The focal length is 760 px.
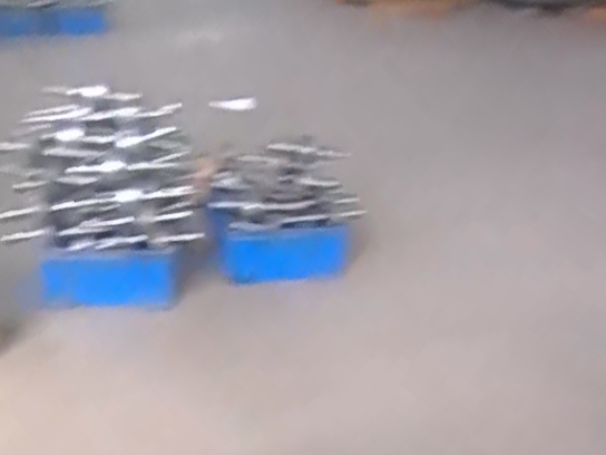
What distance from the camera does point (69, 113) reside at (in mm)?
1689

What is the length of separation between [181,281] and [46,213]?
374 mm

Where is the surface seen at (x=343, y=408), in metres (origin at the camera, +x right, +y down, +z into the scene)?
(0.110, 0.492, 2.071)

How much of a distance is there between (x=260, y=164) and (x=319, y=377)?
61.3cm

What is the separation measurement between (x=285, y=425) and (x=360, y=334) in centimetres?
42.3

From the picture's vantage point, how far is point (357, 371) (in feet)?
6.545

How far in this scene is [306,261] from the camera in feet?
6.119

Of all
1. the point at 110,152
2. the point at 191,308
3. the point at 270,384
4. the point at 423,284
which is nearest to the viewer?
the point at 110,152

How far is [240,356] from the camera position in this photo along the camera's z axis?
80.42 inches

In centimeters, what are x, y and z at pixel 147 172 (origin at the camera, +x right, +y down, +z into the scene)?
(-32.6, -11.6, 159.6)

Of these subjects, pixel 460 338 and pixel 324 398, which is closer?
pixel 460 338

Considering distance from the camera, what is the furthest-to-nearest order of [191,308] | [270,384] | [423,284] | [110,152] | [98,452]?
1. [270,384]
2. [191,308]
3. [423,284]
4. [110,152]
5. [98,452]

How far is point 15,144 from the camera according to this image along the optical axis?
1532 mm

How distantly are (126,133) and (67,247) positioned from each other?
0.935 feet

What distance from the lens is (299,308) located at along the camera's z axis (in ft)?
6.336

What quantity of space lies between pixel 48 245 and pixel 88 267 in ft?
0.323

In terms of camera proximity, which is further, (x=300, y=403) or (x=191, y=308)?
(x=300, y=403)

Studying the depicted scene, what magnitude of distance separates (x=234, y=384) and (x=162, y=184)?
685 millimetres

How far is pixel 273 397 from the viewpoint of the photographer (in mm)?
2121

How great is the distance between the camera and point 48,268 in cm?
163.2

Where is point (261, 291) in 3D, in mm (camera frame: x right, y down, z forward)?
(-104, 159, 1889)

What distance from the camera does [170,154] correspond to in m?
1.670

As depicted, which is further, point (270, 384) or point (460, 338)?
point (270, 384)
